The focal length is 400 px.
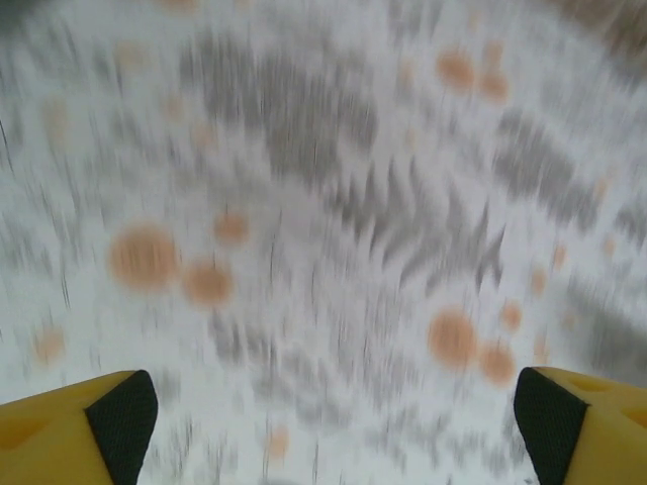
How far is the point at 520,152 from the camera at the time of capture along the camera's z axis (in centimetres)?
35.3

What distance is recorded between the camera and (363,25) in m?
0.34

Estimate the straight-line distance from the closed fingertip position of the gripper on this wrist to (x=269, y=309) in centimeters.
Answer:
16.3

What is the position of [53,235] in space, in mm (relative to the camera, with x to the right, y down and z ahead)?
(-159, -4, 226)

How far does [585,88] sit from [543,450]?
0.44 m

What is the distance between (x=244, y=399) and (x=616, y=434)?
0.679 ft

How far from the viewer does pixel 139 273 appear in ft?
0.77

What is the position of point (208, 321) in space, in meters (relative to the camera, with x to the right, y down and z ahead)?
(-0.072, 0.048, 0.239)

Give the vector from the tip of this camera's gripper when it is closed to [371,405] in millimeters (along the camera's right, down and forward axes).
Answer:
(27, 72, 162)

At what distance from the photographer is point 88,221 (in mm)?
233

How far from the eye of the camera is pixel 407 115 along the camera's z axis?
325mm

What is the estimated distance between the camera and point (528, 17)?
0.41m

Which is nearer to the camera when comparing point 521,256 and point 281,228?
point 281,228

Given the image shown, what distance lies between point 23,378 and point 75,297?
4.7 cm

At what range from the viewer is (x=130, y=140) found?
25.3 cm

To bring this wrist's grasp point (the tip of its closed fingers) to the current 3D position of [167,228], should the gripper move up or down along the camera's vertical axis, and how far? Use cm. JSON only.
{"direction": "up", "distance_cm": 4.3}

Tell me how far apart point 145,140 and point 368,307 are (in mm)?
186

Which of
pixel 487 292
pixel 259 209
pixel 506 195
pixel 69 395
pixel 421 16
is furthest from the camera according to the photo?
pixel 421 16

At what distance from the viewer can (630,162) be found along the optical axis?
397 mm

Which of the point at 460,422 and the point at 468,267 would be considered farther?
the point at 468,267

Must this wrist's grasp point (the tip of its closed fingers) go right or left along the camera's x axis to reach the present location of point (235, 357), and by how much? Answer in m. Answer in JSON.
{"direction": "left", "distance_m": 0.058}

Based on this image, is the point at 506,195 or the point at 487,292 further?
the point at 506,195

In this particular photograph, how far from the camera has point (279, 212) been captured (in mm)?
270

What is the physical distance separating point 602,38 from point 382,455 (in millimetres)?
492

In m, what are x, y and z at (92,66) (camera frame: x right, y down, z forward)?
(-0.155, -0.117, 0.258)

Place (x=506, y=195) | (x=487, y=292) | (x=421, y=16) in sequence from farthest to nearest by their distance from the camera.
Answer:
(x=421, y=16) → (x=506, y=195) → (x=487, y=292)

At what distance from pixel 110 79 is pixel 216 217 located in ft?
0.38
